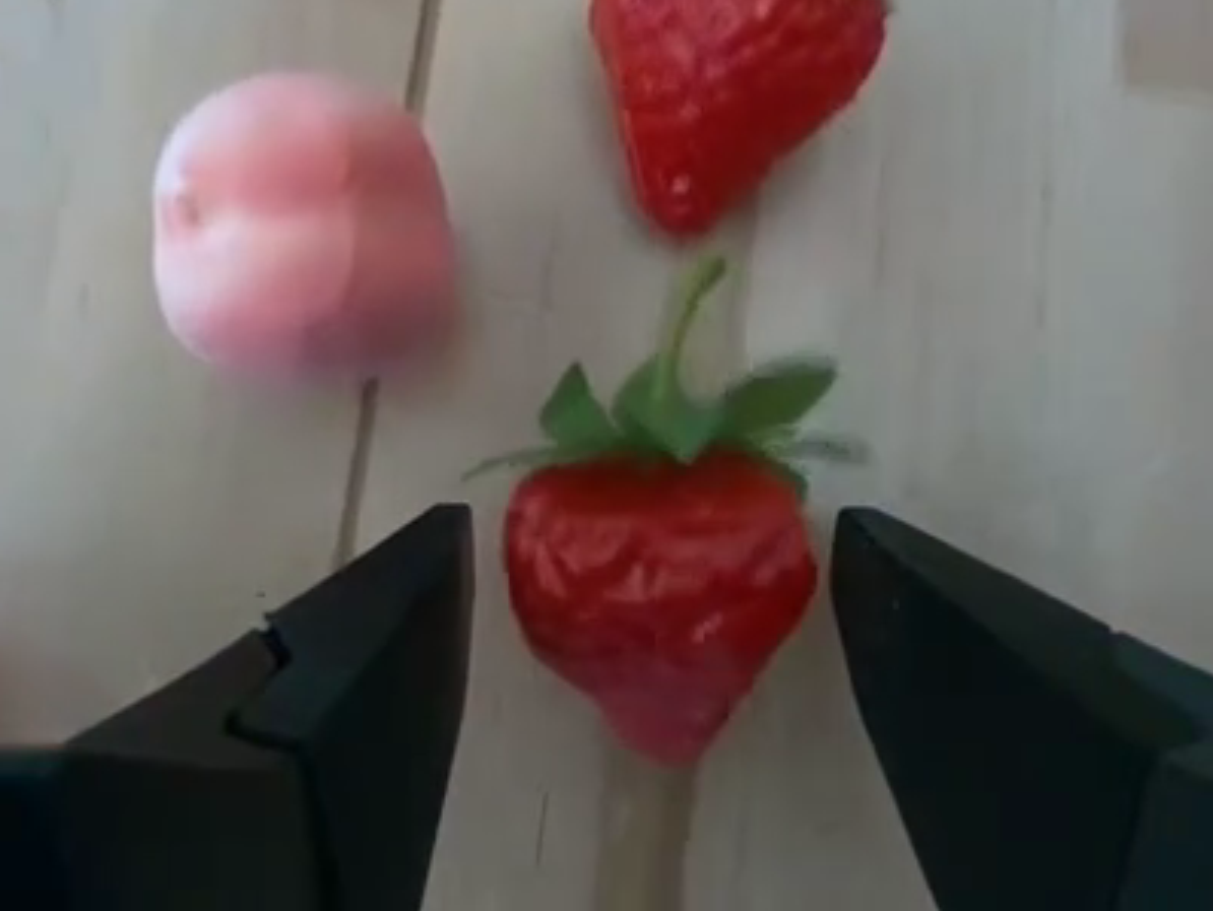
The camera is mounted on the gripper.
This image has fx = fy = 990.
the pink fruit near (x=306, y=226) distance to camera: 100 mm.
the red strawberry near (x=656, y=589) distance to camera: 88 mm.
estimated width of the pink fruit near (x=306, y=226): 31 mm.
